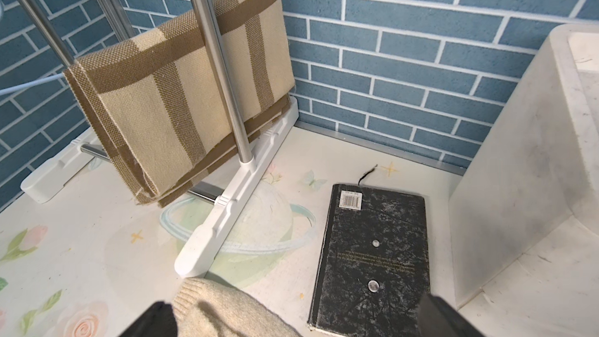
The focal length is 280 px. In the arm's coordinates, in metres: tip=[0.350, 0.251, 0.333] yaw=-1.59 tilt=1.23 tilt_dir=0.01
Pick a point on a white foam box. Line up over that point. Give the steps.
White foam box: at (498, 173)
Where the gripper would land: below the picture
Gap right in the picture ≈ 0.222 m
Gap up in the picture ≈ 0.176 m
Picture right, in the arm's axes = (cos(yaw), sin(yaw)) = (cos(-1.59), sin(-1.59)) = (-0.019, -1.000)
Picture up, in the arm's axes = (-sin(yaw), cos(yaw)) = (1.000, -0.019)
Move = gap right * picture right + gap up * picture up = 0.222 * (-0.019, -1.000) + 0.176 * (1.000, -0.019) = (0.172, -0.225) m
New position = tip + move = (0.350, 0.251) + (0.172, -0.225) = (0.522, 0.026) m
Distance to move = sqrt(0.172^2 + (-0.225)^2) = 0.283 m
Already lined up (within 0.02 m)? 0.283 >= 0.02, so no
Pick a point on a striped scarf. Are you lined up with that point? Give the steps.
Striped scarf: at (182, 100)
Where the gripper would land: below the picture
Gap right in the picture ≈ -0.146 m
Gap up in the picture ≈ 0.248 m
Picture right, in the arm's axes = (cos(yaw), sin(yaw)) = (cos(-1.59), sin(-1.59)) = (-0.019, -1.000)
Picture up, in the arm's axes = (-sin(yaw), cos(yaw)) = (1.000, -0.019)
Move = gap right * picture right + gap up * picture up = -0.146 * (-0.019, -1.000) + 0.248 * (1.000, -0.019) = (0.251, 0.141) m
New position = tip + move = (0.350, 0.251) + (0.251, 0.141) = (0.601, 0.392) m
Distance to move = sqrt(0.251^2 + 0.141^2) = 0.288 m
Lined up (within 0.02 m)? 0.288 >= 0.02, so no
